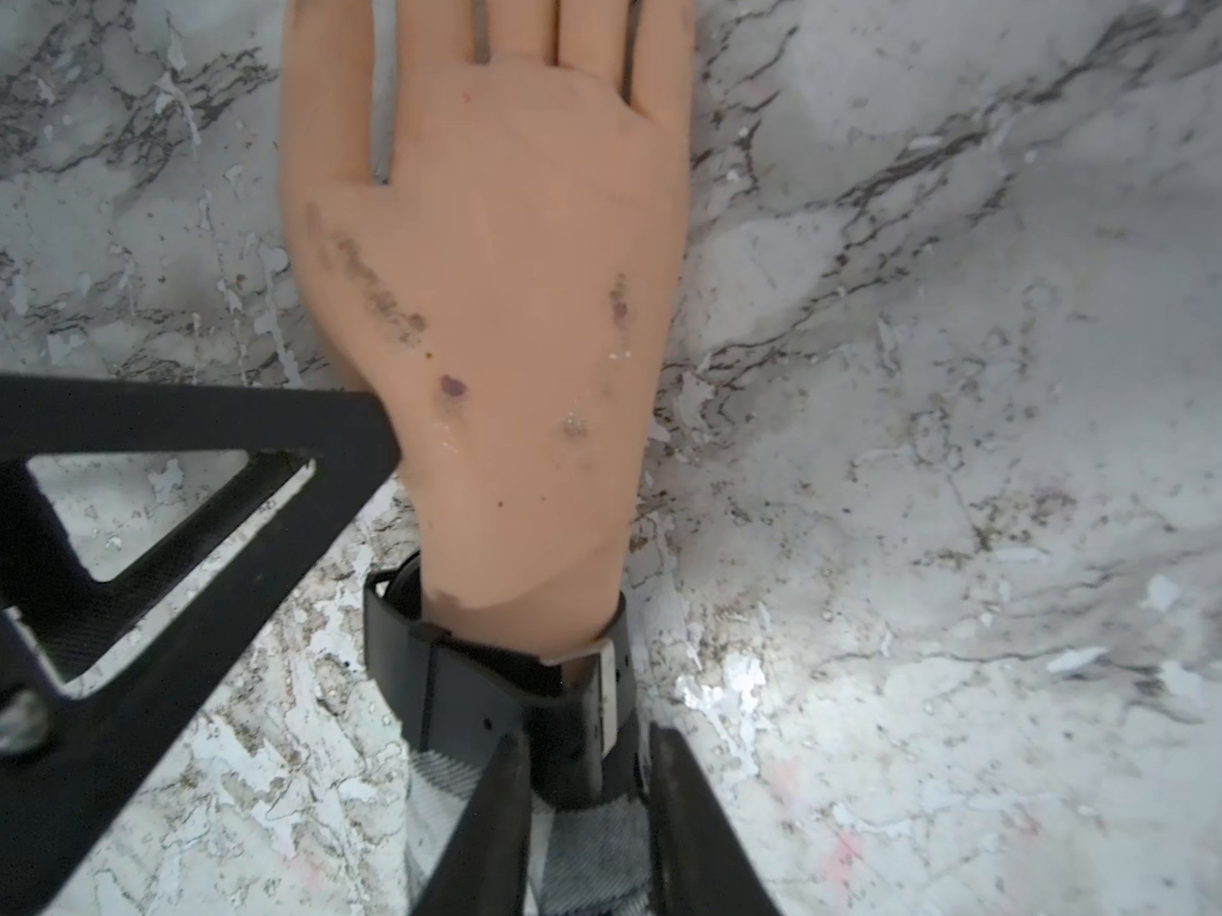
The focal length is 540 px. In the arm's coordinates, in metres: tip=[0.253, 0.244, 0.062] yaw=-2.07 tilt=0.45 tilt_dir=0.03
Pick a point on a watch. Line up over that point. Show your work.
Watch: pixel (464, 692)
Going straight down, the gripper lands at: (589, 745)
Offset right in the image ≈ -0.026 m
Offset up in the image ≈ 0.006 m
Image right, in the arm's axes = (cos(yaw), sin(yaw)) = (cos(-2.07), sin(-2.07)) = (-0.479, -0.878)
Image up, in the arm's axes = (-sin(yaw), cos(yaw)) = (0.878, -0.479)
Move = offset right × image right + offset up × image up = -0.026 × (-0.479, -0.878) + 0.006 × (0.878, -0.479) = (0.018, 0.020) m
Target = tip + move = (0.253, 0.244) + (0.018, 0.020) = (0.271, 0.264) m
Length of the move = √(0.018² + 0.020²) = 0.027 m
Lined up already (within 0.02 m)? 0.027 ≥ 0.02, so no
